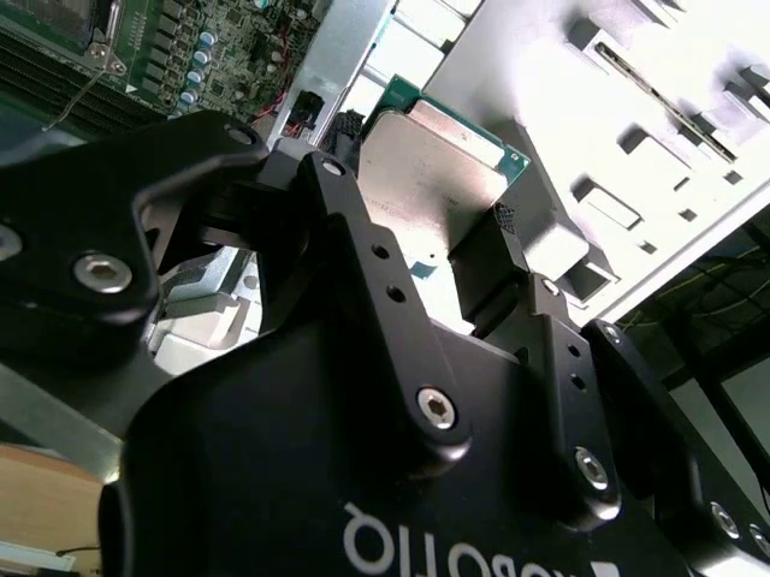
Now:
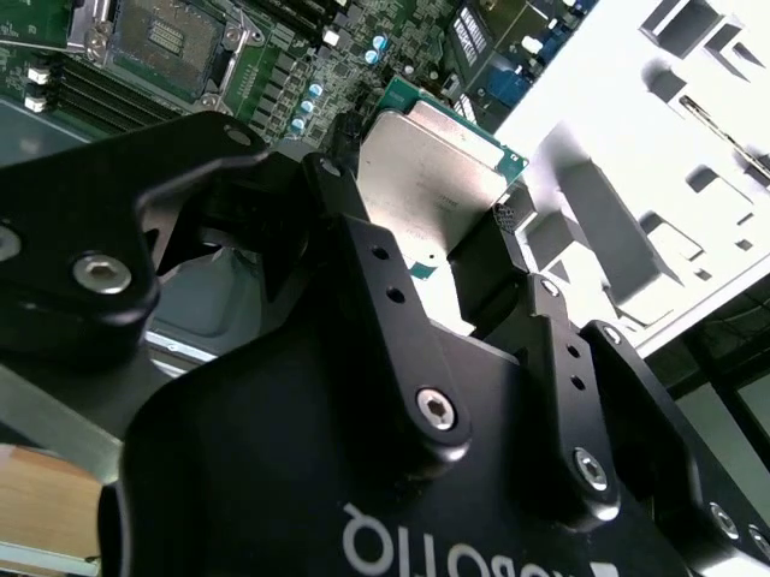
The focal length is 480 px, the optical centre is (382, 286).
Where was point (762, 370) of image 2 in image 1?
[744, 362]
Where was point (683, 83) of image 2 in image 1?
[598, 29]
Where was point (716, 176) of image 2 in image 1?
[647, 135]
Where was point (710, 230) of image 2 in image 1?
[647, 195]
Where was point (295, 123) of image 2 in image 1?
[191, 76]
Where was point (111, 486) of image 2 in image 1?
on the gripper
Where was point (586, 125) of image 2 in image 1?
[505, 80]
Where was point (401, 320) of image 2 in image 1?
on the gripper
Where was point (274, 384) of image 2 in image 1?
on the gripper
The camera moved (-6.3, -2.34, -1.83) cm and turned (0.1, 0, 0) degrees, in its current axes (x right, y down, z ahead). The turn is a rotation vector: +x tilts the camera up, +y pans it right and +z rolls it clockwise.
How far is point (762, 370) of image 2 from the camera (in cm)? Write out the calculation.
Same point in image 1: (744, 362)
Lens distortion: small
With the camera's turn undone = (744, 362) rotated by (-0.1, 0, 0) degrees = (744, 363)
Shift in x = 744 - 762 = -18 px
Pixels from centre = 744 - 382 = 362 px
Depth = (focal length * move right - pixels from centre * move ahead) / shift = (480 * (-6.3) - 362 * (-1.83)) / (-18) = (-3024 - (-662.46)) / (-18) = -2361.54 / (-18) = 131.2 cm
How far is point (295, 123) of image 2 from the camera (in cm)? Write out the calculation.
Same point in image 1: (191, 76)
Lens distortion: small
With the camera's turn undone = (191, 76) rotated by (-0.1, 0, 0) degrees = (191, 77)
Shift in x = 191 - 295 = -104 px
Pixels from centre = 191 - 382 = -191 px
Depth = (focal length * move right - pixels from centre * move ahead) / shift = (480 * (-6.3) - (-191) * (-1.83)) / (-104) = (-3024 - 349.53) / (-104) = -3373.53 / (-104) = 32.4 cm
